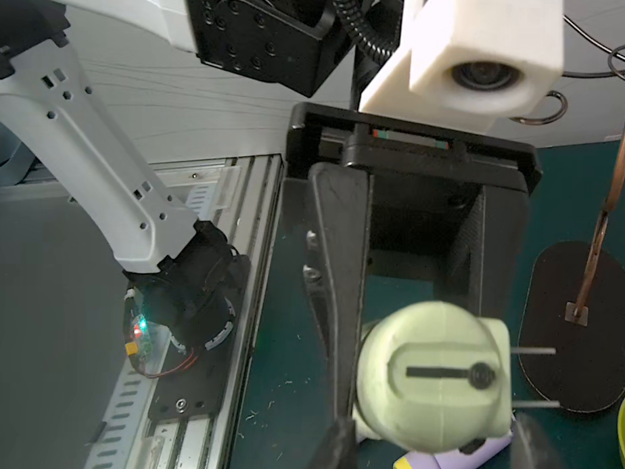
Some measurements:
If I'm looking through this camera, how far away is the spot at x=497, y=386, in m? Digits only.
0.115
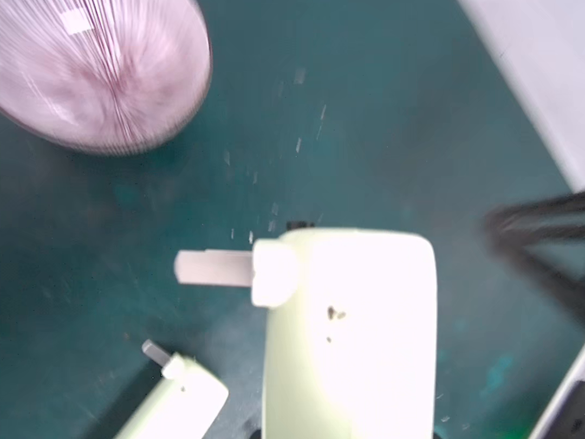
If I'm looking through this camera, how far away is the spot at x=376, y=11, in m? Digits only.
0.350
